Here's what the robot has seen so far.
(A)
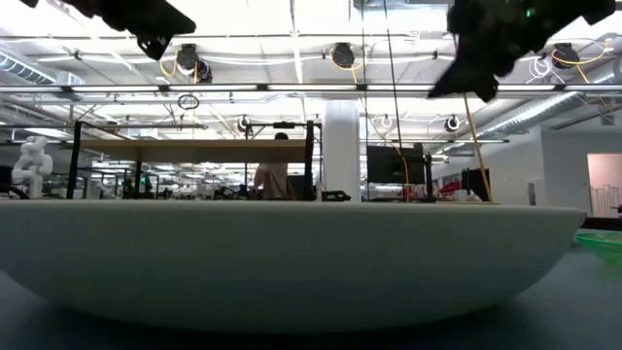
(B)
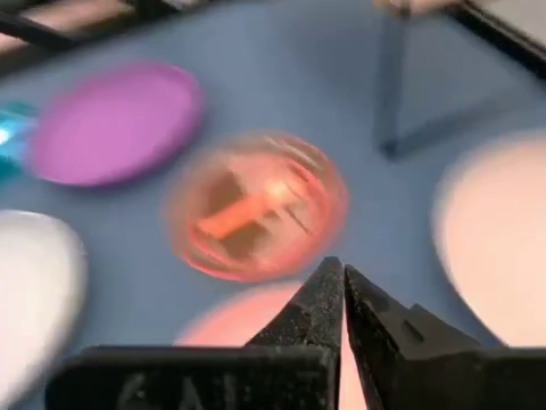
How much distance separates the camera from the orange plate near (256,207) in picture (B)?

33.2 cm

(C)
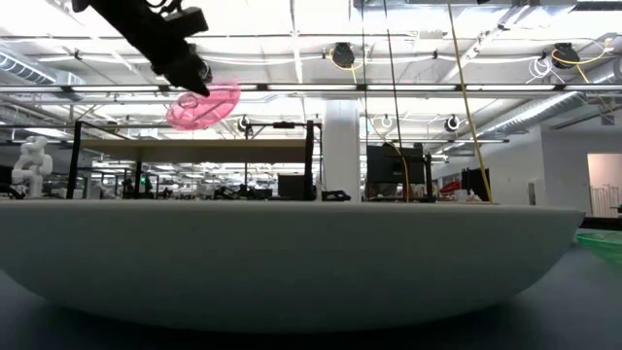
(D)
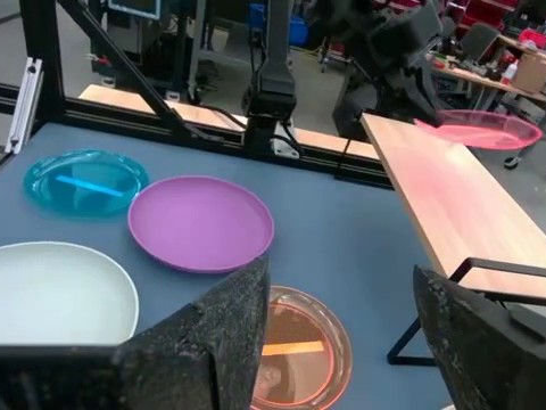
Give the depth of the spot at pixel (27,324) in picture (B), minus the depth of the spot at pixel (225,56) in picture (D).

-254.7 cm

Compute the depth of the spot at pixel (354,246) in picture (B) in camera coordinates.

29.3 cm

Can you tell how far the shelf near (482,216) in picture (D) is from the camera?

44.9 cm

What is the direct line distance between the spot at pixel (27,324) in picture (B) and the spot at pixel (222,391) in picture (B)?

33.1 cm

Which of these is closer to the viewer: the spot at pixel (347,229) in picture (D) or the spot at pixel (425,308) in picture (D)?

the spot at pixel (425,308) in picture (D)

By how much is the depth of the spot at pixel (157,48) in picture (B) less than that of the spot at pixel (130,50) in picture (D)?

206.7 cm

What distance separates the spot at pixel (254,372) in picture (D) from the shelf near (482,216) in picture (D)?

45.1 cm

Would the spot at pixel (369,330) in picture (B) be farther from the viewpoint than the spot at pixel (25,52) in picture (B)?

no

